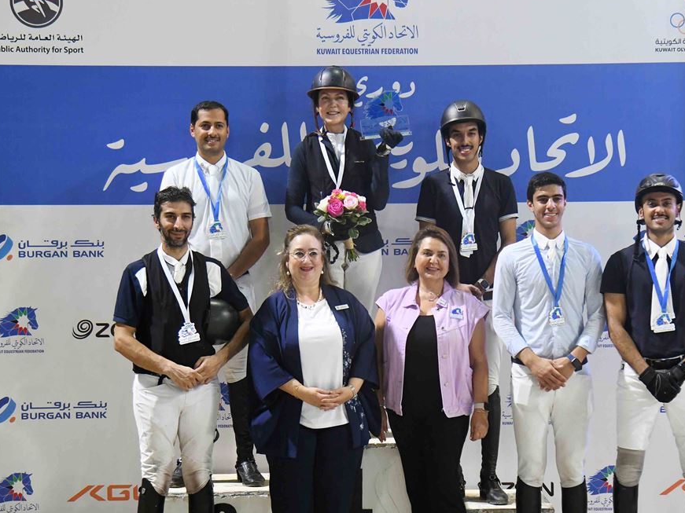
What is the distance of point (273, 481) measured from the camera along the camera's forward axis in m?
4.39

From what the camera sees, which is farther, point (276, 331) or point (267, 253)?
point (267, 253)

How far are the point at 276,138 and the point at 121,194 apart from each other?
2.94 ft

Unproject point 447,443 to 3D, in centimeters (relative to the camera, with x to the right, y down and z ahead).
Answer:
(47, 84, 442)

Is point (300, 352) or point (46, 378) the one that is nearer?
point (300, 352)

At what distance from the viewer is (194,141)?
5.50 metres

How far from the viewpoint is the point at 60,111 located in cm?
549

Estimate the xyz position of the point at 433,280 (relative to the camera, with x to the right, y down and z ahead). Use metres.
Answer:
(0.42, 0.11, 4.54)

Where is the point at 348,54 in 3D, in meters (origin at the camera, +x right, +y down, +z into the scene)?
(0.04, -1.10, 5.47)

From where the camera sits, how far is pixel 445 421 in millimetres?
4418

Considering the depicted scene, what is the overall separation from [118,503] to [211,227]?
5.47 ft

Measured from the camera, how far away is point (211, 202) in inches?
199

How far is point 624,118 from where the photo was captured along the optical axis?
5479 millimetres

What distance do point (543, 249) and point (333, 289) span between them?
989mm

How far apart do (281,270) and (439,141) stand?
1419 mm

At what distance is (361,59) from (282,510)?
2.48 meters

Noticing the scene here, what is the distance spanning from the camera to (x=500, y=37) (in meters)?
5.47

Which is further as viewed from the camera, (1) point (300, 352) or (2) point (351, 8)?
(2) point (351, 8)

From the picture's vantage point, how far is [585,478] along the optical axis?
4.83 metres

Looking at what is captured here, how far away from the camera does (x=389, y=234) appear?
5.47m

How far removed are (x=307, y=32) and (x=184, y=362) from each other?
6.76ft
